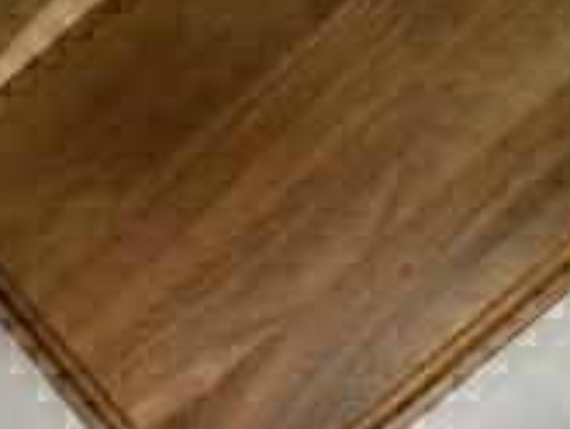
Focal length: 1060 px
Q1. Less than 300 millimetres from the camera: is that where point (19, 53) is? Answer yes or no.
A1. No

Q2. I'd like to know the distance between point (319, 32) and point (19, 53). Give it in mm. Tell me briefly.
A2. Roughly 131 millimetres in a straight line.

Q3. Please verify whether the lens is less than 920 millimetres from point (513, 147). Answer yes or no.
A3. Yes

